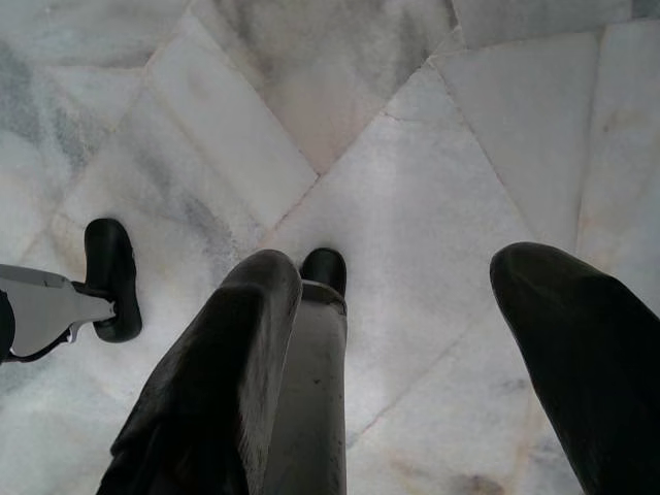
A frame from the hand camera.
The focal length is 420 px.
Prompt: Which of the two, the surface at [414, 186] or the surface at [595, 308], is further from the camera?
Response: The surface at [414, 186].

Prompt: Judging from the image, how far is the surface at [414, 186] from the surface at [385, 110] (m)? Round it.
Response: 0.12 m.

Prompt: Depth of the surface at [91, 440] from the viewer (m)? Round it.
Response: 0.69 m.

